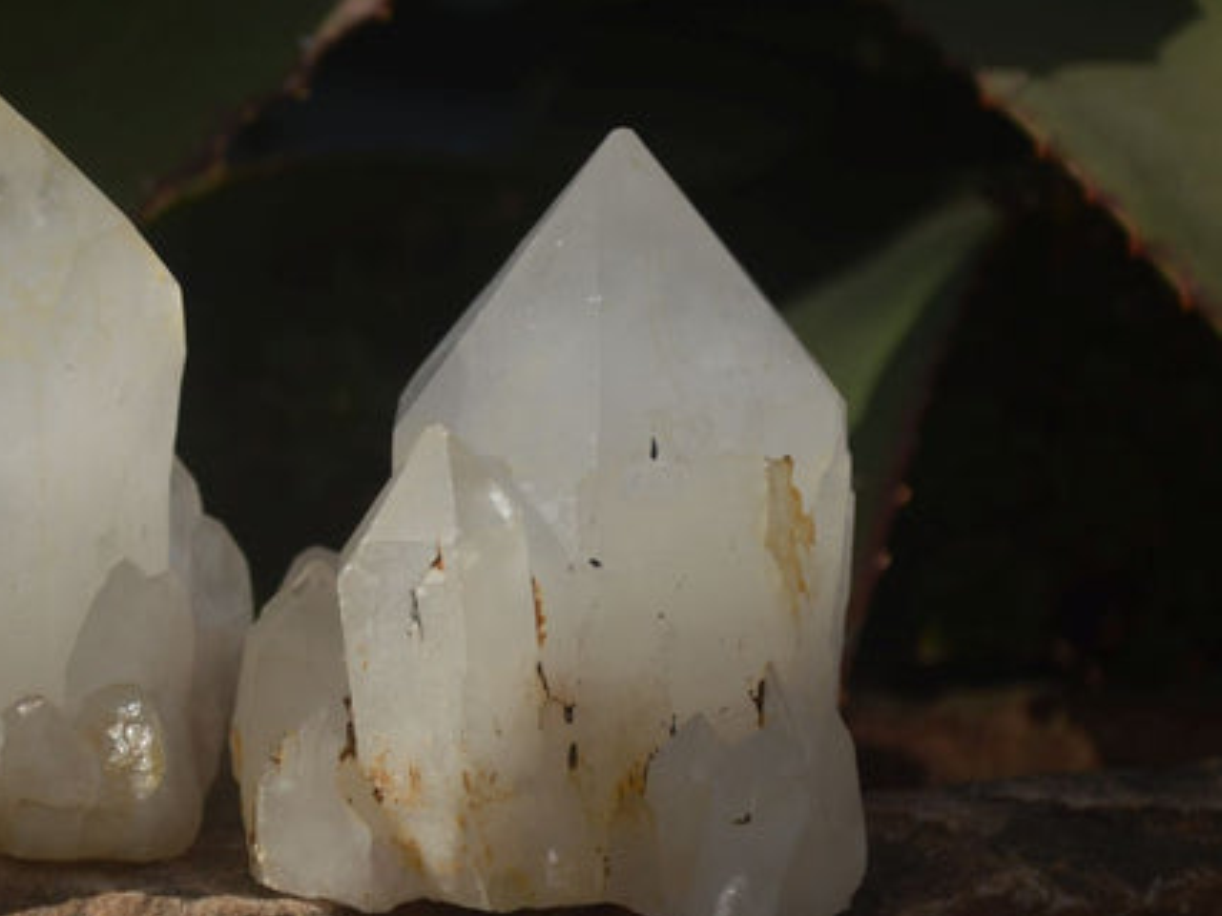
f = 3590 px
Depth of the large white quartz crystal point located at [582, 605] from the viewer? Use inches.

Its depth is about 12.7 inches.

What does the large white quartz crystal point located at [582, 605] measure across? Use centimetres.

Around 4.9 centimetres, I'd say.

